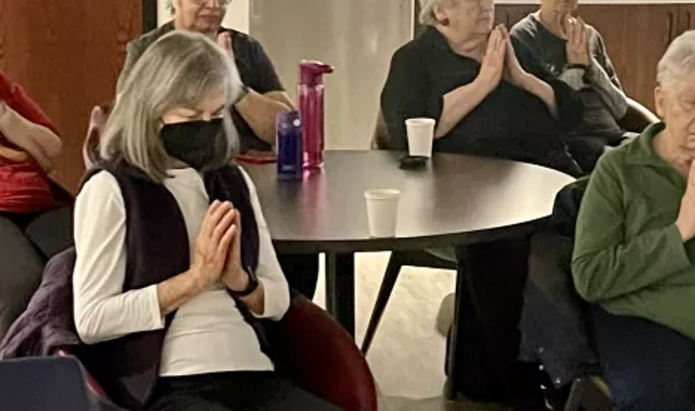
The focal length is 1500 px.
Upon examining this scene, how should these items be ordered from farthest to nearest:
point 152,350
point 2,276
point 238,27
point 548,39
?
point 238,27, point 548,39, point 2,276, point 152,350

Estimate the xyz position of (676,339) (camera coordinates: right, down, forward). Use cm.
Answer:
(62, 25, 283)

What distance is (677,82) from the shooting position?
2.88m

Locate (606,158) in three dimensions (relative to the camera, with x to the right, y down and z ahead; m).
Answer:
(0.50, -0.09, 2.88)

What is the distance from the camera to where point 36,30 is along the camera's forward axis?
5.71 m

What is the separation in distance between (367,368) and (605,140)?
1.70 metres

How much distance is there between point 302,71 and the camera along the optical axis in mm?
3493

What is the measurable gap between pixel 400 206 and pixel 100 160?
28.3 inches

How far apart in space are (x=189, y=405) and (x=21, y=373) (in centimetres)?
70

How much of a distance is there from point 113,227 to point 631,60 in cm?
403

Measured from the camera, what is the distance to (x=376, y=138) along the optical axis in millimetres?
3929

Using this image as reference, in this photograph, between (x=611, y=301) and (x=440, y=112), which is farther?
(x=440, y=112)

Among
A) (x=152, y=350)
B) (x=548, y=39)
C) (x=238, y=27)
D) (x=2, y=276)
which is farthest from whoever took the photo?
(x=238, y=27)

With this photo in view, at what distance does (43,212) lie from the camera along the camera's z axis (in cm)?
366

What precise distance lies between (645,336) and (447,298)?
208 cm

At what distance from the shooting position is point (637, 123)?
4340mm

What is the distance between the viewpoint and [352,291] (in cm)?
349

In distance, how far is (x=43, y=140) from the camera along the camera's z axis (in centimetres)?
366

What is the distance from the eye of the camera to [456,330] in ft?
12.9

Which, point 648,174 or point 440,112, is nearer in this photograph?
point 648,174

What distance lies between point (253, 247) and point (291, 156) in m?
0.72

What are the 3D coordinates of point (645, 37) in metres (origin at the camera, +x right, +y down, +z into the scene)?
(1.23, -0.69, 6.18)

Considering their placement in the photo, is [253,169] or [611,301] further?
[253,169]
